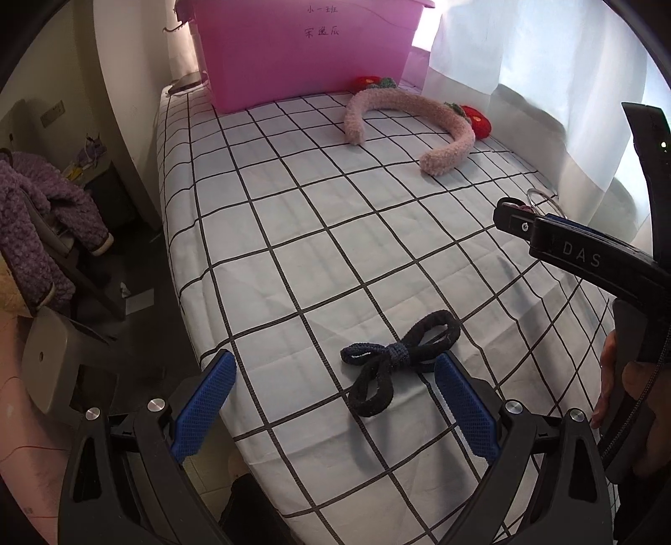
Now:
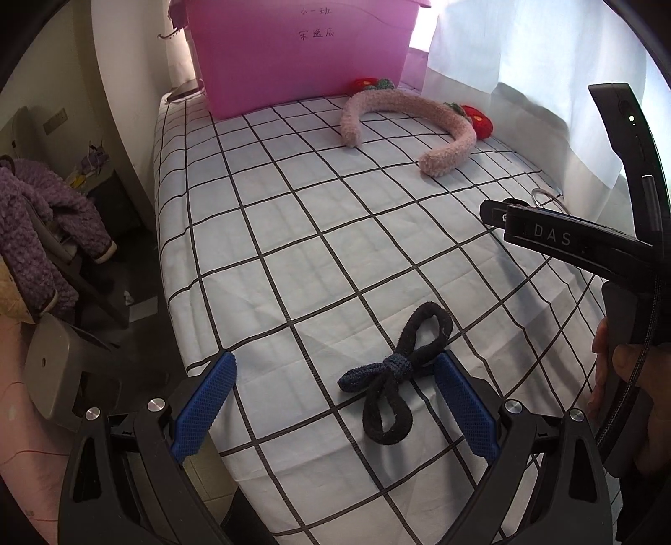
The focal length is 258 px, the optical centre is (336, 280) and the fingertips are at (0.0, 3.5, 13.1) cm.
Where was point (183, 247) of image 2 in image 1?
[193, 239]
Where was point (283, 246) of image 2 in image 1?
[292, 239]
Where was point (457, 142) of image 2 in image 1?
[456, 143]
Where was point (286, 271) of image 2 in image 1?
[295, 263]
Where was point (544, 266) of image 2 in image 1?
[536, 264]
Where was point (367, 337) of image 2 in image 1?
[372, 326]
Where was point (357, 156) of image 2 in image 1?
[360, 153]
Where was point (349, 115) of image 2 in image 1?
[352, 114]
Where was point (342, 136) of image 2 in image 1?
[346, 134]
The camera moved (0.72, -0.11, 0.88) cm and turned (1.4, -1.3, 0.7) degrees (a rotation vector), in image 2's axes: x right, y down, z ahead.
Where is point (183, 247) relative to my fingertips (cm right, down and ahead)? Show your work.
In image 1: (193, 239)
Lens distortion: too large to triangulate
Estimated depth ≈ 14.9 cm
Right of the camera ≈ -10.2 cm
Down from the camera ≈ -2.2 cm
From the fingertips = (right, down, depth) − fingertips = (-10.2, -2.2, 14.9) − (0.0, 3.5, 13.1) = (-10.2, -5.7, 1.8) cm
Would the fingertips close on that exact spot? no
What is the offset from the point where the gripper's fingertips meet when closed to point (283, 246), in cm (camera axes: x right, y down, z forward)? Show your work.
In image 1: (292, 239)
Lens distortion: small
Corrected for the turn = (292, 239) rotated by (-1.4, 1.3, -0.7) degrees = (298, 246)
Parallax in x = 298 − 283 = 15 px
Pixels from centre = 298 − 336 = -38 px
Depth = (focal length × move right − pixels from centre × move ahead) ÷ parallax = (258 × 0.72 − (-38) × 0.88) ÷ 15 = (185.76 − (-33.44)) ÷ 15 = 219.2 ÷ 15 = 14.6 cm
Right of the camera = (x − centre x) × depth ÷ focal length = (283 − 336) × 14.6 ÷ 258 = -3.0 cm
Down from the camera = (y − centre y) × depth ÷ focal length = (246 − 280) × 14.6 ÷ 258 = -1.9 cm
From the fingertips = (right, down, depth) − fingertips = (-3.0, -1.9, 14.6) − (0.0, 3.5, 13.1) = (-3.0, -5.4, 1.5) cm
Would the fingertips close on that exact spot? no
